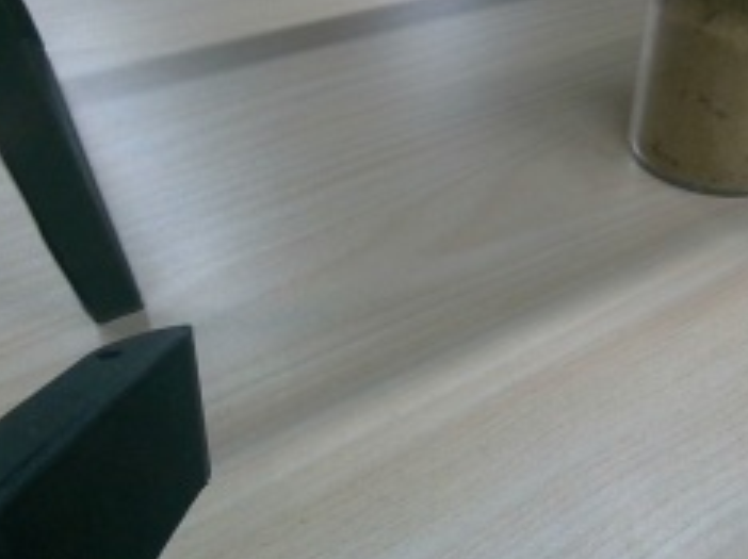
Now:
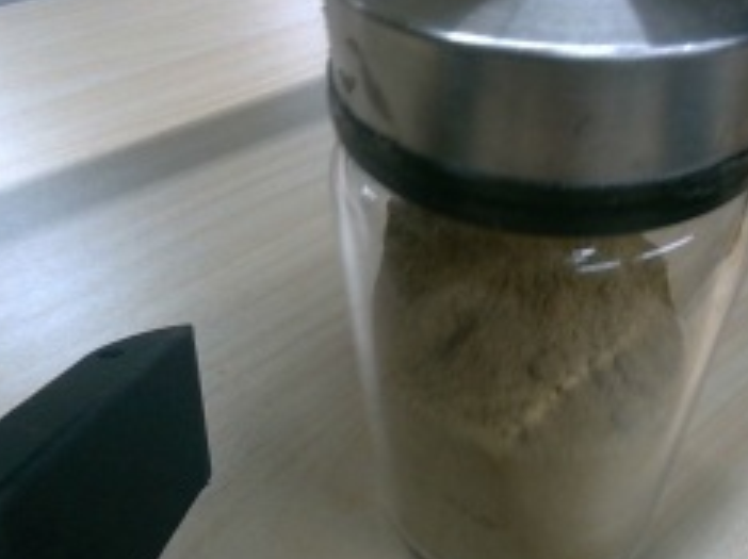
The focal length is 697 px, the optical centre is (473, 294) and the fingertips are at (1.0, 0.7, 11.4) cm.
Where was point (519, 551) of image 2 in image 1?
[732, 142]
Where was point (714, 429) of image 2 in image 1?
out of view
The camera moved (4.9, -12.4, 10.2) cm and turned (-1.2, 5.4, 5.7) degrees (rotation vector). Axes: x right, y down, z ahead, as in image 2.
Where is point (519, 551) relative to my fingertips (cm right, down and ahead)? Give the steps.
Match in image 1: (732, 142)
Lens distortion: small
With the camera's turn undone = (732, 142) rotated by (1.2, -5.4, -5.7) degrees = (644, 110)
Shift in y = 110 - 551 = -441 px
Pixels from centre = 110 - 294 = -184 px
Depth = (focal length * move down - pixels from centre * move ahead) / shift = (697 * (-12.4) - (-184) * 10.2) / (-441) = (-8642.8 - (-1876.8)) / (-441) = -6766 / (-441) = 15.3 cm
Right of the camera = (x - centre x) * depth / focal length = (519 - 473) * 15.3 / 697 = 1.0 cm
Down from the camera = (y - centre y) * depth / focal length = (551 - 294) * 15.3 / 697 = 5.6 cm
From the fingertips = (right, down, depth) - fingertips = (1.0, 5.6, 15.3) - (1.0, 0.7, 11.4) = (0.0, 4.9, 3.9) cm
Between the fingers? no
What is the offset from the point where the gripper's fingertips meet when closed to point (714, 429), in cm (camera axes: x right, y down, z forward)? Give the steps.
Match in image 1: out of view, so can't triangulate
Depth by eye: about 20.6 cm
Right of the camera = (x - centre x) * depth / focal length = (714 - 473) * 20.6 / 697 = 7.1 cm
Down from the camera = (y - centre y) * depth / focal length = (429 - 294) * 20.6 / 697 = 4.0 cm
From the fingertips = (right, down, depth) - fingertips = (7.1, 4.0, 20.6) - (1.0, 0.7, 11.4) = (6.1, 3.3, 9.2) cm
Between the fingers? no
